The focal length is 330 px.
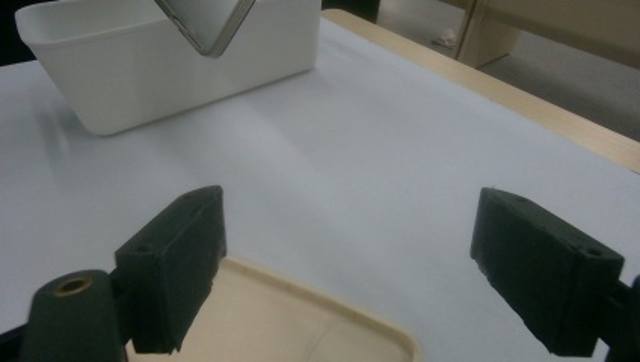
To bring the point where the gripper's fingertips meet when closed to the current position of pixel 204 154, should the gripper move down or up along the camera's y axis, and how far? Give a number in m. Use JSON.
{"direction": "up", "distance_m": 0.030}

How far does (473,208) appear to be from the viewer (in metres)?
0.259

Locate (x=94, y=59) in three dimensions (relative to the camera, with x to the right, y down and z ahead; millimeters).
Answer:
(-181, -98, 262)

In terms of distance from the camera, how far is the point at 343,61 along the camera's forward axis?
0.429m

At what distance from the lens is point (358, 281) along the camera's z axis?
215 millimetres

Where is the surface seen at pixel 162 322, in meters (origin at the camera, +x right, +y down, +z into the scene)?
(-0.031, 0.028, 0.065)

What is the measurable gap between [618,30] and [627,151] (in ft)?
4.358

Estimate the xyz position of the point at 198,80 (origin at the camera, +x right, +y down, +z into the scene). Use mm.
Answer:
(-120, -99, 325)

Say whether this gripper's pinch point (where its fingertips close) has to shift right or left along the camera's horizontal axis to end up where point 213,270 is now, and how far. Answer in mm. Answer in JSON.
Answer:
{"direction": "left", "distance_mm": 37}

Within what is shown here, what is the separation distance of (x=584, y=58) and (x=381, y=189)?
258.5 centimetres

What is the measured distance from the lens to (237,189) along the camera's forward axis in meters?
0.269

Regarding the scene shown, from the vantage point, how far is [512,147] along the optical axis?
31.2 cm

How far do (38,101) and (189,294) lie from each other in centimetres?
39.8

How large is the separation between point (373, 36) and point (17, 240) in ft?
1.743

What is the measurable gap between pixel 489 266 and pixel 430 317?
0.421ft

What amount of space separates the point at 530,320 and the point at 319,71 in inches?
14.84

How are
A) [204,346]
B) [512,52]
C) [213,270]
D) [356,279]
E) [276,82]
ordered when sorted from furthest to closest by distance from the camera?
1. [512,52]
2. [276,82]
3. [356,279]
4. [204,346]
5. [213,270]

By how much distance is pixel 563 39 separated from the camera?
4.621 ft

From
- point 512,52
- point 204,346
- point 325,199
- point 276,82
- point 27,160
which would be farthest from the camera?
point 512,52

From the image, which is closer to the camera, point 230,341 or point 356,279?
point 230,341

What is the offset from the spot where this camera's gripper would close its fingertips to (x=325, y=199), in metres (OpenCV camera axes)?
(-0.004, 0.009, 0.151)

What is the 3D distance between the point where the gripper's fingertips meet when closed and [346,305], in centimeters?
10.9

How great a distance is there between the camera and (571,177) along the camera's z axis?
0.282m

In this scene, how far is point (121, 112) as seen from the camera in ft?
0.981

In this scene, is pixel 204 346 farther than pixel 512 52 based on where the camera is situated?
No

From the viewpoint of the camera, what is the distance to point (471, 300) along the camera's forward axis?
20.6cm
